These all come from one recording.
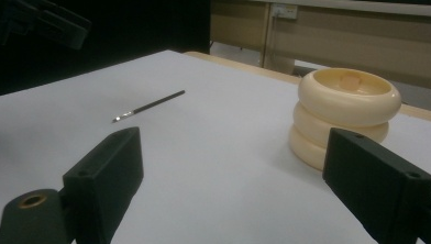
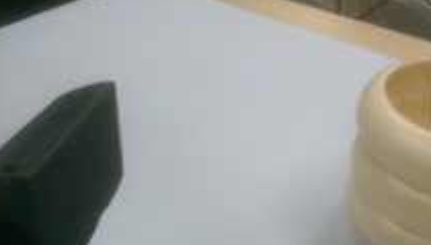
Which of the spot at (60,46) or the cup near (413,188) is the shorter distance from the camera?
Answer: Pretty sure it's the cup near (413,188).
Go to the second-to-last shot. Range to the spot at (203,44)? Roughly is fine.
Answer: About 1.50 m.
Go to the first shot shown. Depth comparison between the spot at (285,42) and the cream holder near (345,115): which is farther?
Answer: I'd go with the spot at (285,42).
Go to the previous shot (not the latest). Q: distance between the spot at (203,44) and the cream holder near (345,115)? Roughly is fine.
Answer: Looks like 1.37 m.
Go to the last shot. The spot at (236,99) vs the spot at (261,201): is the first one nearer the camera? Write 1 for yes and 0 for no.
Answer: 0
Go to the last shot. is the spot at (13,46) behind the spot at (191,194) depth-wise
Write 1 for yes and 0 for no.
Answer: 1
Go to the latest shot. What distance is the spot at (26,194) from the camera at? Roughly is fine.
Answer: Somewhere near 0.07 m.
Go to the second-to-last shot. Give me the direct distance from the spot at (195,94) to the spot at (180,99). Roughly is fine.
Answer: My estimate is 0.03 m.
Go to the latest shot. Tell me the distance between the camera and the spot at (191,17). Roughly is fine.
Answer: 0.55 m, roughly.
